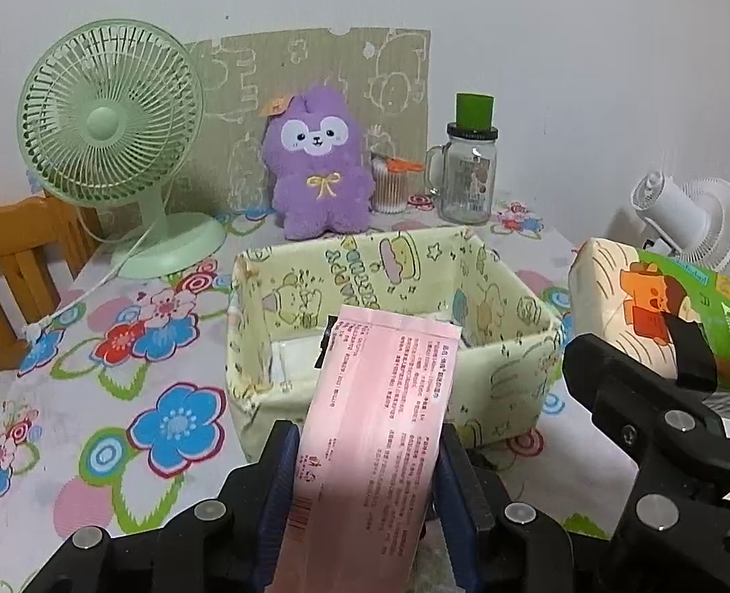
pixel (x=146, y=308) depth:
0.426 m
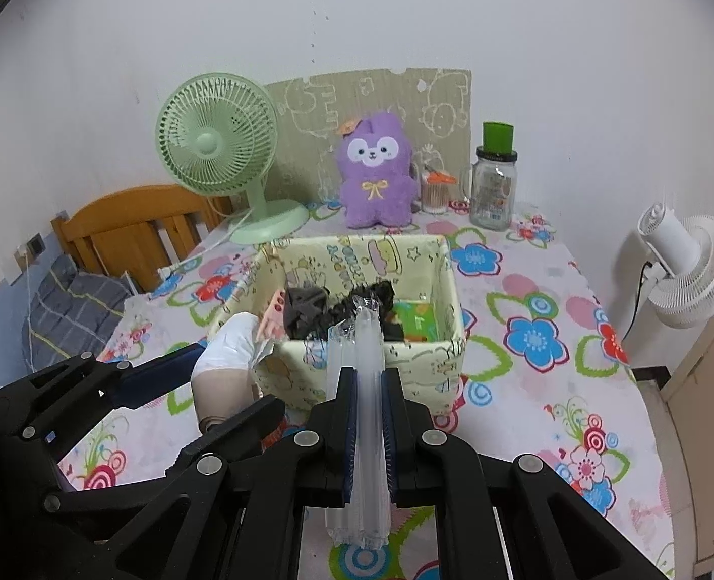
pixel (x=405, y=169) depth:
0.517 m
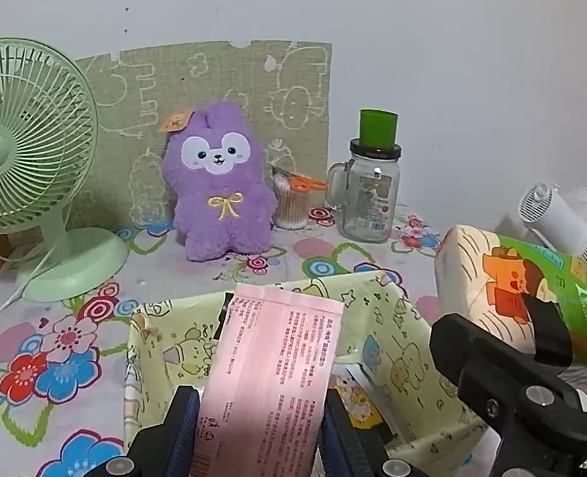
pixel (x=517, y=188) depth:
0.758 m
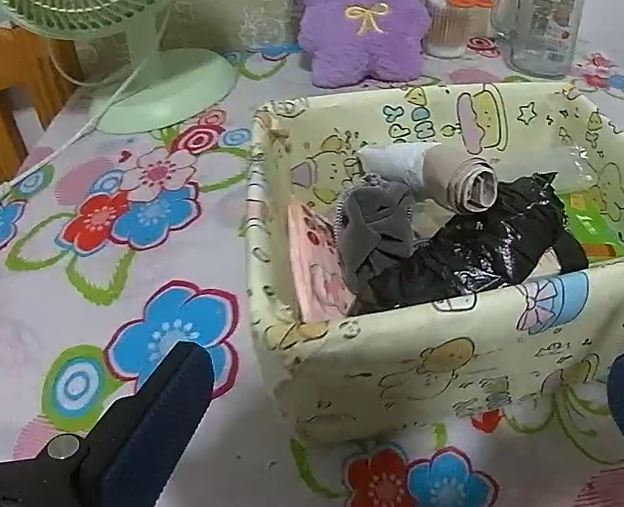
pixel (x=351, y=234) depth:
0.219 m
